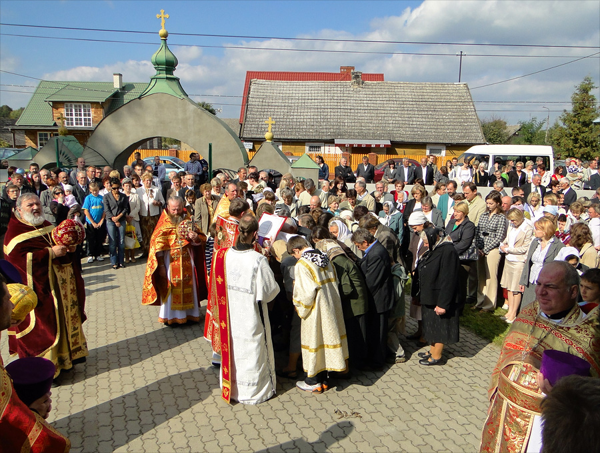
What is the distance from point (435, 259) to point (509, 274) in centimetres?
259

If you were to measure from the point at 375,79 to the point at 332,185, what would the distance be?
33541mm

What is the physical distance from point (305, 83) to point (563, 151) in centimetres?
1819

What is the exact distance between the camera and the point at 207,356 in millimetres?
5684

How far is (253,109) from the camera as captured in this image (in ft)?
101

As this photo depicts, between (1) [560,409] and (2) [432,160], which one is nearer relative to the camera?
(1) [560,409]

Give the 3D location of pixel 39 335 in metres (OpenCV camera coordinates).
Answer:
(-2.70, 1.12, 4.69)

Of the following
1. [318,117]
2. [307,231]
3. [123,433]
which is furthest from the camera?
[318,117]

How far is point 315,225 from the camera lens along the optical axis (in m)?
6.20

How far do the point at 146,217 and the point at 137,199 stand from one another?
1.67 feet

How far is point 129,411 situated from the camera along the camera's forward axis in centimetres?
446

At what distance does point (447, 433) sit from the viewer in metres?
4.22

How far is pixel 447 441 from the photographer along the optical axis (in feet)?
13.4

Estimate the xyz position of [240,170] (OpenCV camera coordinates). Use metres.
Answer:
(-1.33, -1.25, 10.12)

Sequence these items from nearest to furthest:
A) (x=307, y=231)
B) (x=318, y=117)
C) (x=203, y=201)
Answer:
(x=307, y=231) < (x=203, y=201) < (x=318, y=117)

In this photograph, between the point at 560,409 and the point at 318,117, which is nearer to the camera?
the point at 560,409

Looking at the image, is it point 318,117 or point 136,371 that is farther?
point 318,117

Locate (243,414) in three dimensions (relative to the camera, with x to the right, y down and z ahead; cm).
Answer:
(-55, 183, 443)

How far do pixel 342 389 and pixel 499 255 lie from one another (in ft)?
13.0

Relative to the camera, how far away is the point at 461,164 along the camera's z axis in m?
15.9

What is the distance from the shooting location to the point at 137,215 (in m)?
9.79

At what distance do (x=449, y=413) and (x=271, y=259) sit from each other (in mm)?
2575

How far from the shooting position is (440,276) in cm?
516
